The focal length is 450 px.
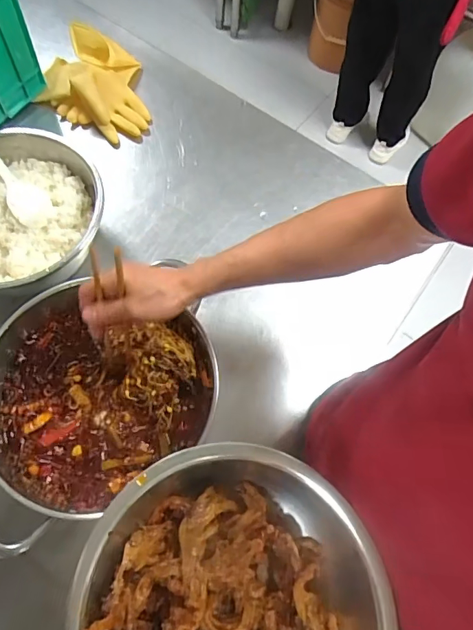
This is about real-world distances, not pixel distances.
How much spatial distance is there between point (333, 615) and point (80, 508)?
0.314 meters

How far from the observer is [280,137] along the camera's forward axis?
0.854m

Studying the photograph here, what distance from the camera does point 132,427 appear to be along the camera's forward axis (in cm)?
60.0

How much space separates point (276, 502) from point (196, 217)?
1.604 feet

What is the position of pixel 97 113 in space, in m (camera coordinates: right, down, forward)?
(-0.265, -0.384, 0.816)

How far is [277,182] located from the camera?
82.8cm

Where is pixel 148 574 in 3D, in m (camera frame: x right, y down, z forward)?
(-0.079, 0.232, 0.414)

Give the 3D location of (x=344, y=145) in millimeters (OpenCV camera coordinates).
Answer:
(490, -770, 2013)

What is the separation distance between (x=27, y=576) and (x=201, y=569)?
30.2 cm

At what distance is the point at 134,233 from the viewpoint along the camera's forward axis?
29.71 inches

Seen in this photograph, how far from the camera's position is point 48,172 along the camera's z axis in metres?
0.706

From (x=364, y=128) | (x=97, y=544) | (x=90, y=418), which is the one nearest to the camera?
(x=97, y=544)

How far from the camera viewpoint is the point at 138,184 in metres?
0.800

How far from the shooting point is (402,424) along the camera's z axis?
0.406 metres

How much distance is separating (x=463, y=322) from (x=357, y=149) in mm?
1912

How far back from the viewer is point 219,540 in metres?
0.426

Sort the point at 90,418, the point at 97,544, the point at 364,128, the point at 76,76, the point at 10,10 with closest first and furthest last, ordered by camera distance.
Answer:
the point at 97,544 < the point at 90,418 < the point at 10,10 < the point at 76,76 < the point at 364,128

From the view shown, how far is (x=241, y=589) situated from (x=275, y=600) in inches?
1.20

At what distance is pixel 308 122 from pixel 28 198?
1.755m

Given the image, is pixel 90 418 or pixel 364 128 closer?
pixel 90 418

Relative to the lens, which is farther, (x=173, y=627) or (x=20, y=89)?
(x=20, y=89)

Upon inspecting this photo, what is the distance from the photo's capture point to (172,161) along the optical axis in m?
0.810

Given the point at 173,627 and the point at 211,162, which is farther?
the point at 211,162
